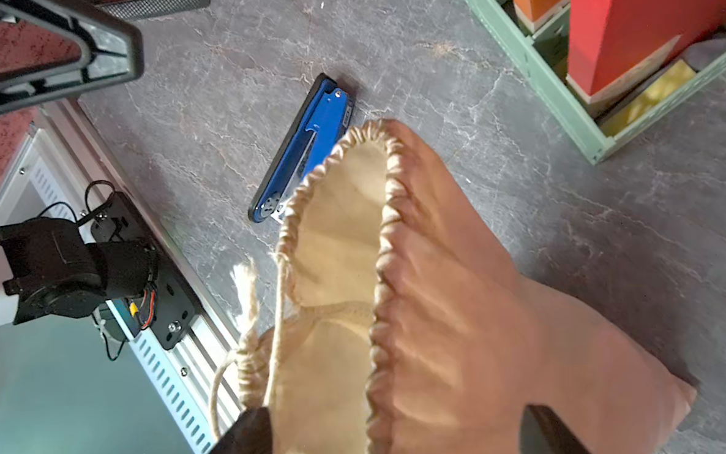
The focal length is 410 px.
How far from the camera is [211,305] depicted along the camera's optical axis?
19.56 inches

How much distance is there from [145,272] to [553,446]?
524 mm

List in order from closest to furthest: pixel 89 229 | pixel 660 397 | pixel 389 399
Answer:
pixel 389 399 < pixel 660 397 < pixel 89 229

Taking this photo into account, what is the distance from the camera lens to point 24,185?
650 millimetres

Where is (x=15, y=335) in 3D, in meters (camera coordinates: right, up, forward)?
(-0.511, -0.146, 0.657)

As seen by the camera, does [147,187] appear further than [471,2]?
Yes

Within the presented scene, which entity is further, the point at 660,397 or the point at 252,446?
the point at 660,397

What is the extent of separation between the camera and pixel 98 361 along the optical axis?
578 millimetres

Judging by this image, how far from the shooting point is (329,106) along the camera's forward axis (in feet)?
1.287

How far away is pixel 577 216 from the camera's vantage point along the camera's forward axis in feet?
1.070

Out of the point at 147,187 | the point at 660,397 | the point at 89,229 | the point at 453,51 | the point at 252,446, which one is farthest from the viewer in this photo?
the point at 89,229

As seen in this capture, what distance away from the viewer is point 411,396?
0.122m

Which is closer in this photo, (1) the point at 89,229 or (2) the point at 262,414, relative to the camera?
(2) the point at 262,414

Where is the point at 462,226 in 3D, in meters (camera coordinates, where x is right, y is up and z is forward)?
(0.039, 0.001, 0.157)

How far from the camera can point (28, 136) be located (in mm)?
646

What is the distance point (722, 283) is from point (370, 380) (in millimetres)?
311

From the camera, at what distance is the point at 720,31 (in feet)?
0.850

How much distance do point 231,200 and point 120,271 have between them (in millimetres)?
144

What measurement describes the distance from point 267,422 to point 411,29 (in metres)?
0.369

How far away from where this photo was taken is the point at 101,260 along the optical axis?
1.558 feet

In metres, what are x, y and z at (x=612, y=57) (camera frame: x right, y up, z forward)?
(0.121, 0.077, 0.187)

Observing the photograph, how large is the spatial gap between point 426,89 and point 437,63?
0.024 meters

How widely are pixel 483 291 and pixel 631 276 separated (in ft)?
0.736
